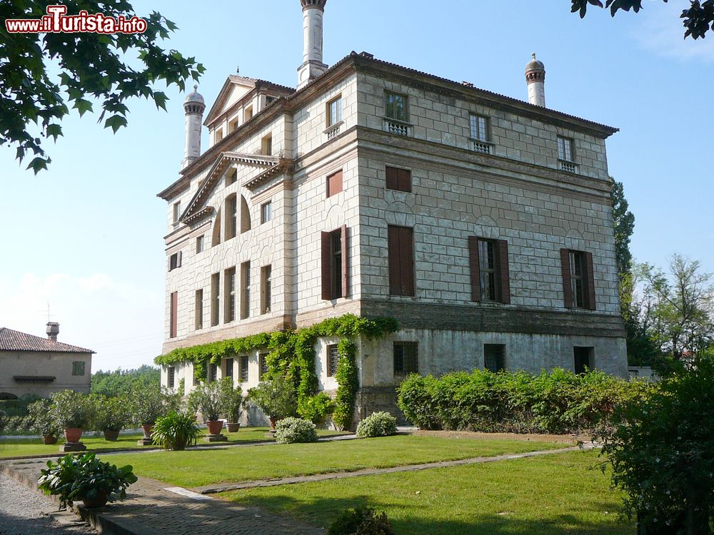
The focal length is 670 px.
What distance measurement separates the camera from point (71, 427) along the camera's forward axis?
21578mm

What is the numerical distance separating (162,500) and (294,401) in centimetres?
1755

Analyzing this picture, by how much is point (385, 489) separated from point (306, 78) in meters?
24.7

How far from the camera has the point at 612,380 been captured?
57.4ft

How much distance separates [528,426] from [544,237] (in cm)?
1391

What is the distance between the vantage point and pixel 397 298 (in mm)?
26203

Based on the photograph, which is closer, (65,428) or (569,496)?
(569,496)

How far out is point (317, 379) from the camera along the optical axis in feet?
90.5

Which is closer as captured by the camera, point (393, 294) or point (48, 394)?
point (393, 294)

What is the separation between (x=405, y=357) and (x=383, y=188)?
6769 millimetres

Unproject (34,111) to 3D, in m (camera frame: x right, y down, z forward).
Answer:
(-4.68, -2.26, 9.73)

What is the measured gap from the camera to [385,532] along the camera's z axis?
6.72 meters

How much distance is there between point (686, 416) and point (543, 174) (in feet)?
87.2

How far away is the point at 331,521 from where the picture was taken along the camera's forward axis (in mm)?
8406

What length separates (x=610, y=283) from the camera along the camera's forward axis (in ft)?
108

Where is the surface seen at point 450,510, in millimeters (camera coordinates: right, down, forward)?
(1260, 3263, 9008)

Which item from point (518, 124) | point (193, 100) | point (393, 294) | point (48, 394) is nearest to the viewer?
point (393, 294)

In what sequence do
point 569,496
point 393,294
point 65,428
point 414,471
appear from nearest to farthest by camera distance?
point 569,496 < point 414,471 < point 65,428 < point 393,294

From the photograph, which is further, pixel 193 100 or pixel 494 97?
pixel 193 100

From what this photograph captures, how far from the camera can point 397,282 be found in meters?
26.4

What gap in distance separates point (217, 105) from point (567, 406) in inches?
1153

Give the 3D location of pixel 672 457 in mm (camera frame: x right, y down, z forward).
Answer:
(2850, 1717, 6055)

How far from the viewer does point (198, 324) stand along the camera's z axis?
128ft
